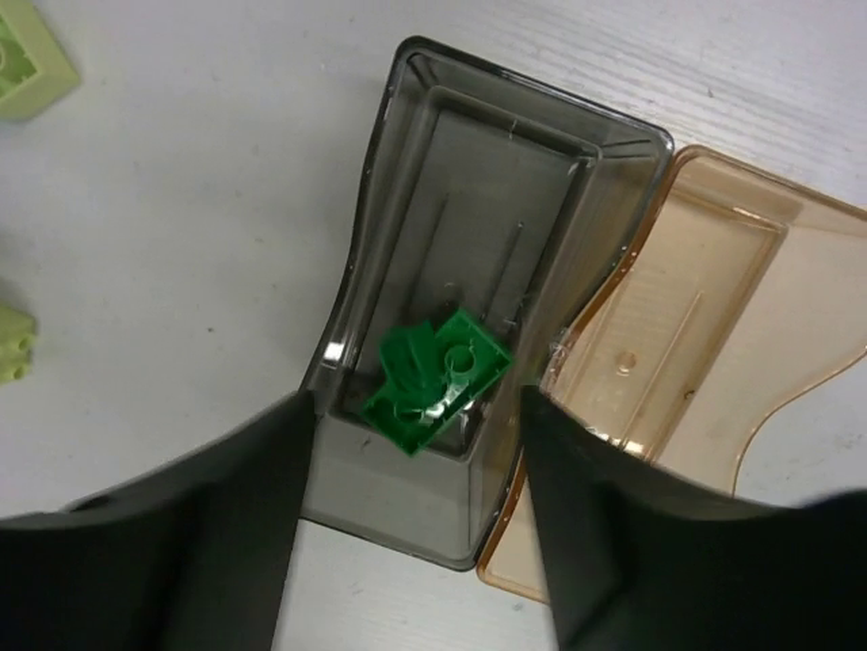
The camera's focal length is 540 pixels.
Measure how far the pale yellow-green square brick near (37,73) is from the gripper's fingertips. about 18.2cm
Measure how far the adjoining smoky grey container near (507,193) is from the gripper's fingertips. about 10.3cm
